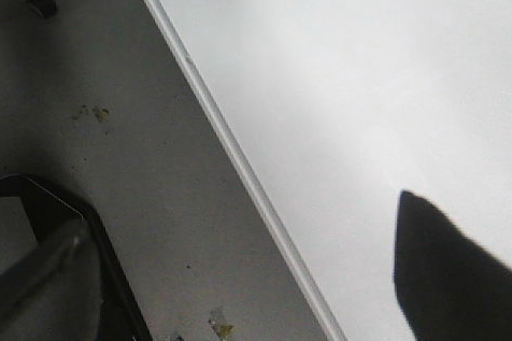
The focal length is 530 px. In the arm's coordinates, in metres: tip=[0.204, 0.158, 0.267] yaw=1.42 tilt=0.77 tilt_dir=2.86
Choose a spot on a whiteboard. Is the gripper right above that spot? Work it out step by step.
Whiteboard: at (366, 34)
Going straight down, the gripper lands at: (186, 330)
Error right in the picture: about 0.103 m
Error up in the picture: about 0.167 m
Picture right, in the arm's axes = (cos(yaw), sin(yaw)) = (cos(1.42), sin(1.42)) = (0.150, 0.989)
Picture up, in the arm's axes = (-sin(yaw), cos(yaw)) = (-0.989, 0.150)
Move = error right * picture right + error up * picture up = 0.103 * (0.150, 0.989) + 0.167 * (-0.989, 0.150) = (-0.150, 0.127) m
Target = tip + move = (0.204, 0.158) + (-0.150, 0.127) = (0.054, 0.285) m
Distance to move = sqrt((-0.150)^2 + 0.127^2) = 0.197 m
Lined up (within 0.02 m)? 0.197 >= 0.02, so no
